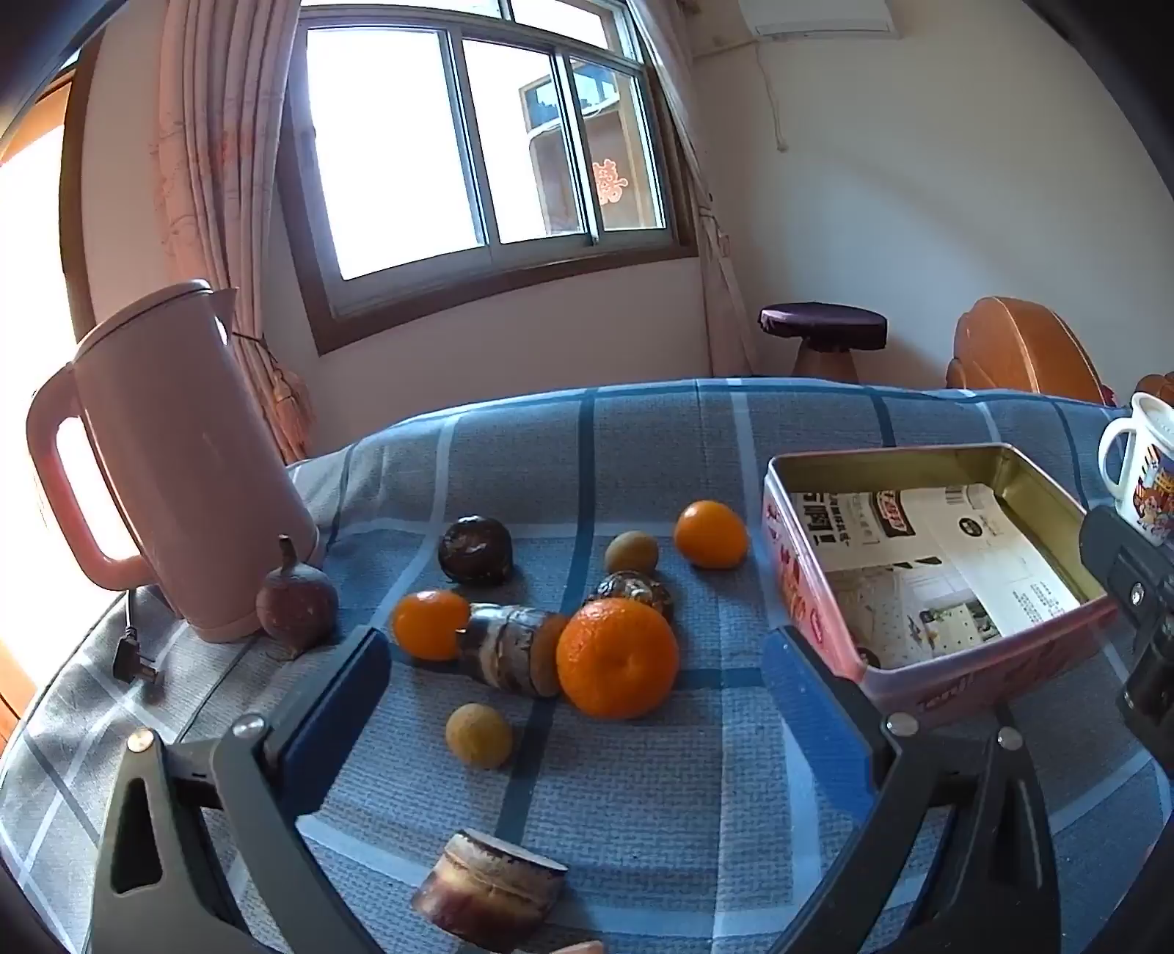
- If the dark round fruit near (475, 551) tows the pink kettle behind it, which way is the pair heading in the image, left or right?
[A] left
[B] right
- B
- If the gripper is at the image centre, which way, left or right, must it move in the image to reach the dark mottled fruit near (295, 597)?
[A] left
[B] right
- A
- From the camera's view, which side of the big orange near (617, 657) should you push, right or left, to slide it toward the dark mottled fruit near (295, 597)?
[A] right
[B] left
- A
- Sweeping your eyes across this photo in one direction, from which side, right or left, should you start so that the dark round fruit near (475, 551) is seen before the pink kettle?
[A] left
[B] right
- B
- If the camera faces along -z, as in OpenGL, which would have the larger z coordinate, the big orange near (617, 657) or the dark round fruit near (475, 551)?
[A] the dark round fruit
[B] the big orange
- B
